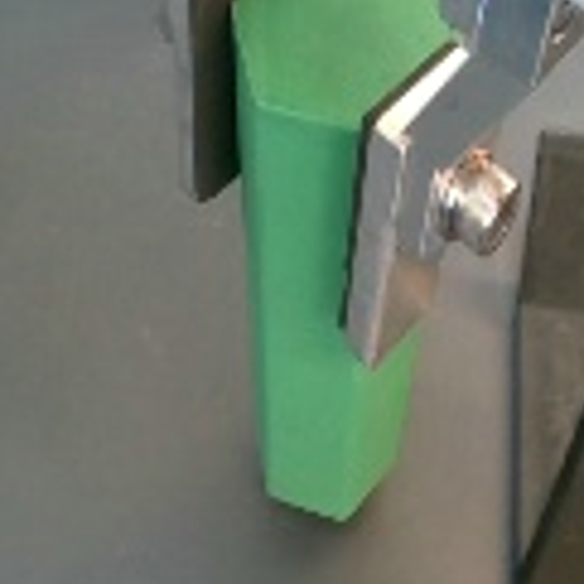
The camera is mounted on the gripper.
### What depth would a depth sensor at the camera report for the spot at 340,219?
0.134 m.

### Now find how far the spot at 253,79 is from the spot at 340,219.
0.023 m.

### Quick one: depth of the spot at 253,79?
0.129 m.

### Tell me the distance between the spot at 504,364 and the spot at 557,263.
0.028 m.

